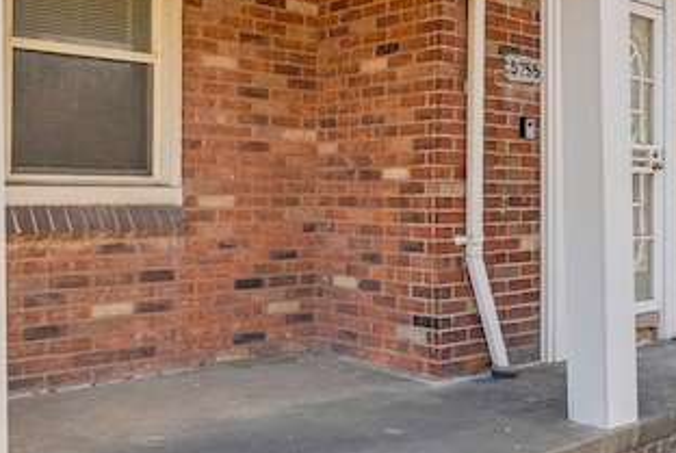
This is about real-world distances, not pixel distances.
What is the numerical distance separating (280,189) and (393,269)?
0.86 m

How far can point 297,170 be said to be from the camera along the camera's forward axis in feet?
16.4

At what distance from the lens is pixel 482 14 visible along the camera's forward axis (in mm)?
4393

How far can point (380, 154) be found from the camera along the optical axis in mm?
4653

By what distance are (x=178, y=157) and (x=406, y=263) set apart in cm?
133

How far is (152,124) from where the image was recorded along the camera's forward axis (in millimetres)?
4528

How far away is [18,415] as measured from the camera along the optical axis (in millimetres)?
3776

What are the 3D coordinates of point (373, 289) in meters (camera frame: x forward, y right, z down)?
(4.70, 0.21, 0.35)

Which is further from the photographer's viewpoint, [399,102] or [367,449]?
[399,102]

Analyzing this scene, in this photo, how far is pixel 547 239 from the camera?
474 cm

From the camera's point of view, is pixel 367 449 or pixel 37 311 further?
pixel 37 311

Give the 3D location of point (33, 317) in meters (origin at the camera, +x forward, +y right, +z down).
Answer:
(4.14, -1.41, 0.42)

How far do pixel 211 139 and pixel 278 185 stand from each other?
0.51m

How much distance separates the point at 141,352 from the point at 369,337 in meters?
1.20

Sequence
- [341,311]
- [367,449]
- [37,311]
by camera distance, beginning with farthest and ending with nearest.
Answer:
[341,311]
[37,311]
[367,449]

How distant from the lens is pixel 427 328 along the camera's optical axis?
14.2ft

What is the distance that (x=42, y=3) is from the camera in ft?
13.9

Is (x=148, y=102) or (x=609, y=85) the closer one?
(x=609, y=85)

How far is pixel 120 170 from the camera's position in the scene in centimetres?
448

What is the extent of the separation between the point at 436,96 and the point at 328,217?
3.60 feet

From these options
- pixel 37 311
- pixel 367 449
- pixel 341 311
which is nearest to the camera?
pixel 367 449

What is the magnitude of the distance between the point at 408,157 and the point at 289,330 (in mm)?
1301

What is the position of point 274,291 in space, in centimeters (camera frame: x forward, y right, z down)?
(492, -36, 37)
